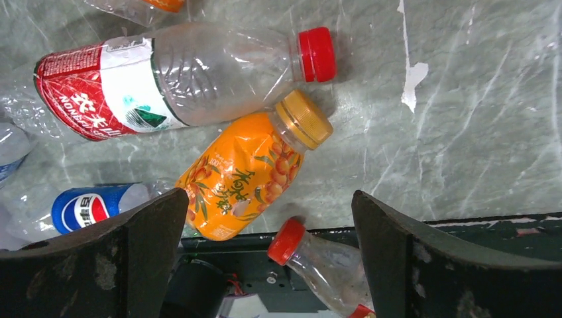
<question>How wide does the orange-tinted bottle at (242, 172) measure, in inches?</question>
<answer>2.2 in</answer>
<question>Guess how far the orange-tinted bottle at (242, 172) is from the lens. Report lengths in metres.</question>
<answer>0.184 m</answer>
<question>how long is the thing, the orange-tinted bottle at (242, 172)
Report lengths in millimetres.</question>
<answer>116 mm</answer>
